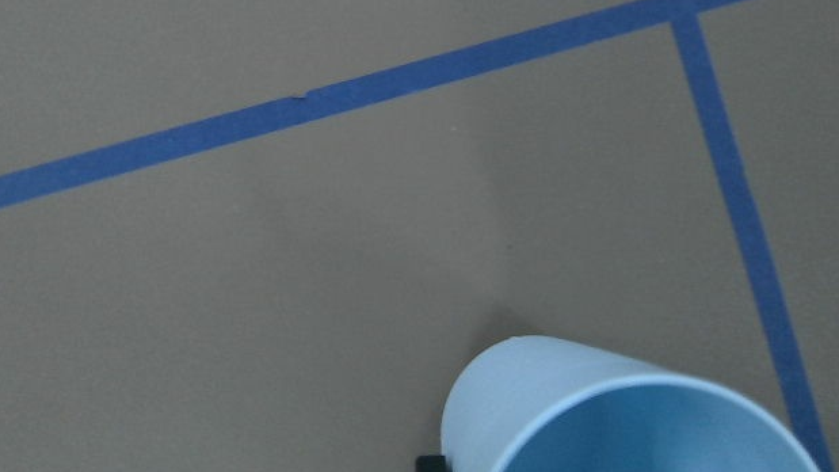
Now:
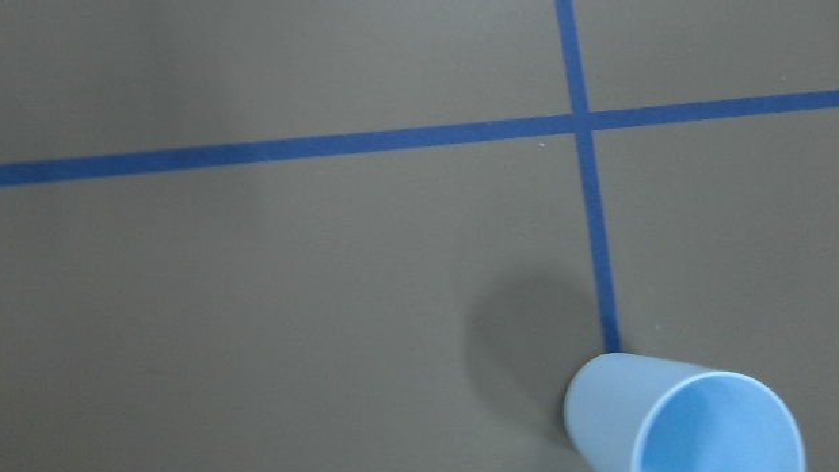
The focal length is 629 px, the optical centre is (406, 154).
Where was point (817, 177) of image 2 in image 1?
out of view
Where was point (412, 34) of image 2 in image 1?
out of view
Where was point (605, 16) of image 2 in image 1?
out of view
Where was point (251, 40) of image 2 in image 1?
out of view
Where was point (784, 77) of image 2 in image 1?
out of view
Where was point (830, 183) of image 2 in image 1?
out of view
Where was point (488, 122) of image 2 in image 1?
out of view
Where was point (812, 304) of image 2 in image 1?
out of view
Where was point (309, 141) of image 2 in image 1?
out of view
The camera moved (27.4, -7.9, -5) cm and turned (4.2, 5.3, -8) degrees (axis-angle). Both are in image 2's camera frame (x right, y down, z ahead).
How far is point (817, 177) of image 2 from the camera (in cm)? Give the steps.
Same point in image 1: out of view, so can't triangulate
Estimated depth ≈ 39.8 cm
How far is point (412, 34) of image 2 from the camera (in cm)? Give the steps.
Same point in image 1: out of view, so can't triangulate
Estimated depth ≈ 35.4 cm
